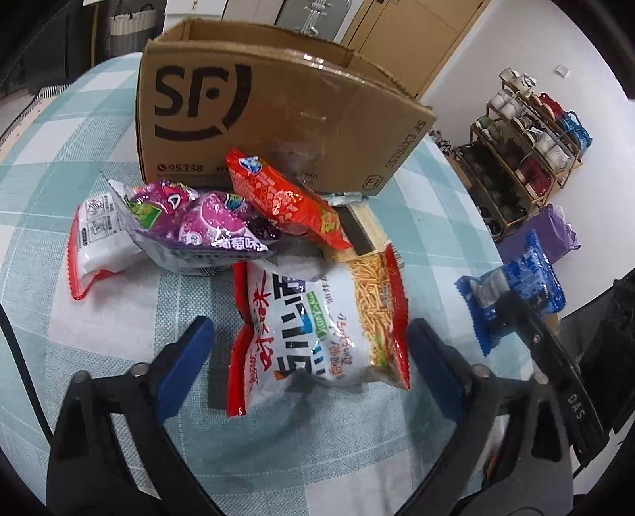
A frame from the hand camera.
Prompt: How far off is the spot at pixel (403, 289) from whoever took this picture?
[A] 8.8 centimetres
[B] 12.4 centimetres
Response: B

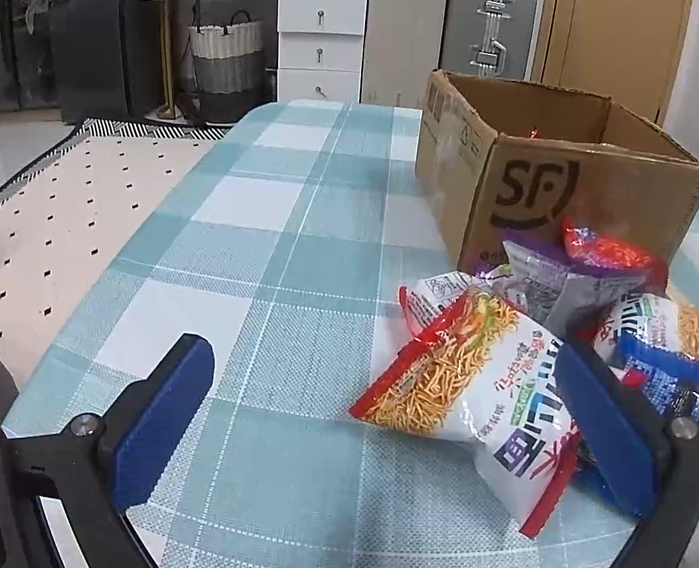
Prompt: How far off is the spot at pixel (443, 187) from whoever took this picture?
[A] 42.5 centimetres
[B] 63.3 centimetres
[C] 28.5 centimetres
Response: C

